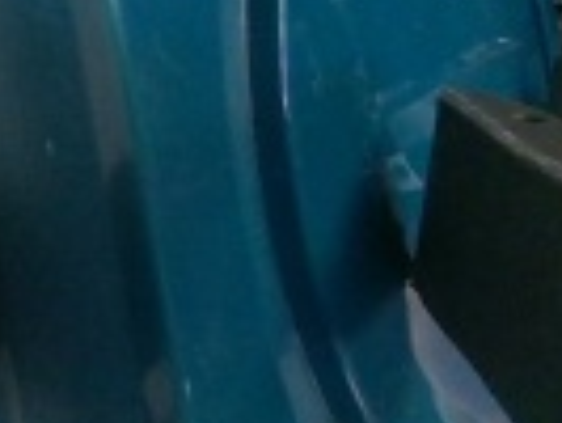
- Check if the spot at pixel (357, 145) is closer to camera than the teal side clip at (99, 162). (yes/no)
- No
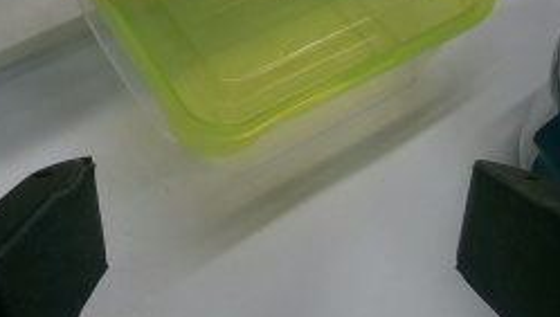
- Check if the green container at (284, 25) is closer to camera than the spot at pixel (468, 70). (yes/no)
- Yes
